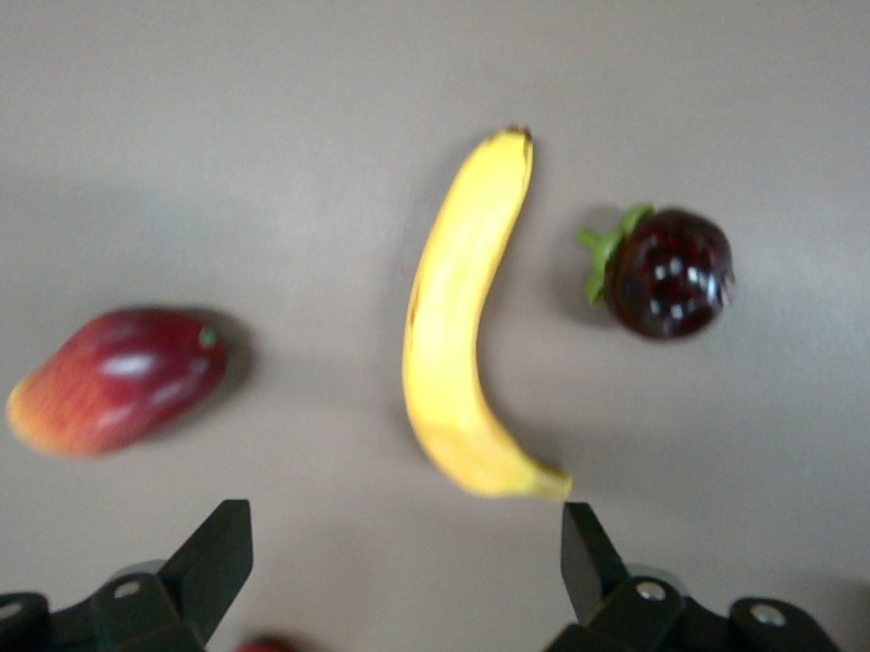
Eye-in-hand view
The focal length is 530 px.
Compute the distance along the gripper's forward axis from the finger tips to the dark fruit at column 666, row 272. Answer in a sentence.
Measured along the approach axis, the fingertips are short of the dark fruit at column 666, row 272 by 7.1 centimetres.
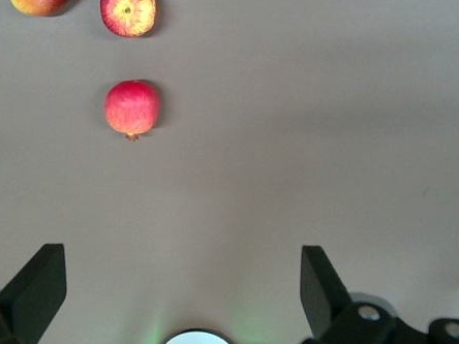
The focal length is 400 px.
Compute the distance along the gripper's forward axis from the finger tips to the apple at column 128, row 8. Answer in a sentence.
Measured along the approach axis, the fingertips are short of the apple at column 128, row 8 by 37.5 centimetres.
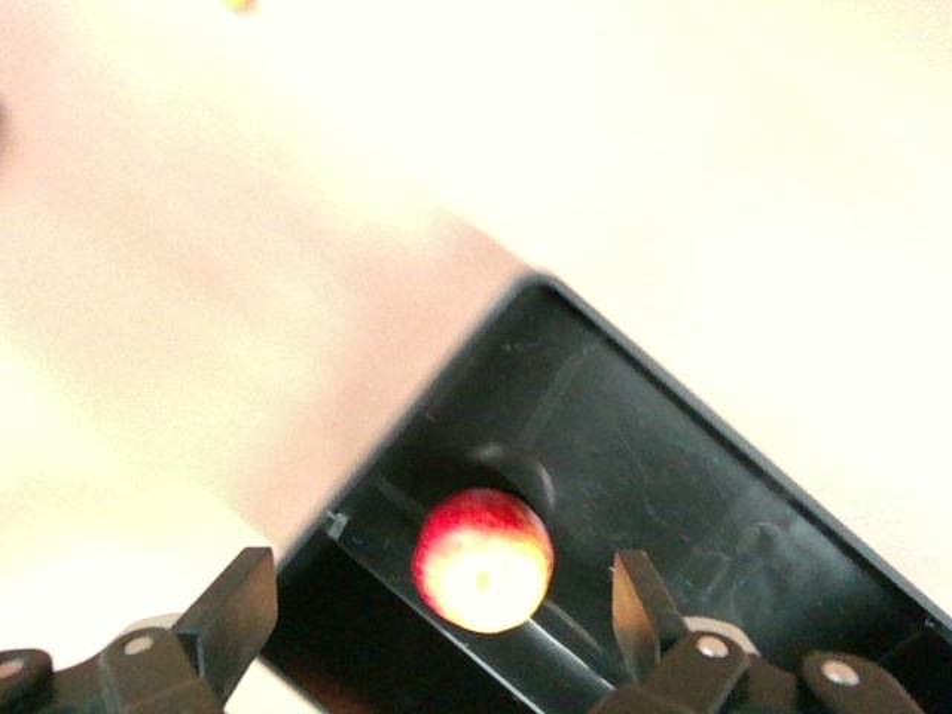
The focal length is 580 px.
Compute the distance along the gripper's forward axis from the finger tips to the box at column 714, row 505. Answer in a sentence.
Measured along the approach axis, the fingertips are short of the box at column 714, row 505 by 16.8 centimetres.
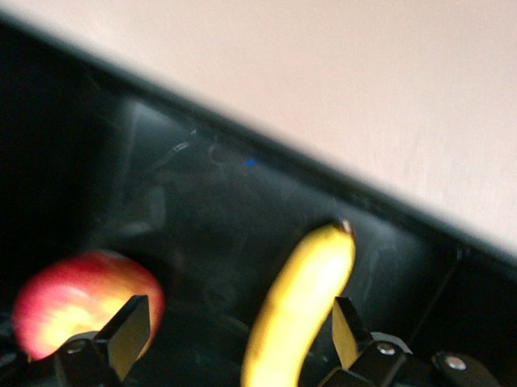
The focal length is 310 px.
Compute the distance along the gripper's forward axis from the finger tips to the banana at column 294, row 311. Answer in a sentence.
Measured along the approach axis, the fingertips are short of the banana at column 294, row 311 by 3.6 centimetres.
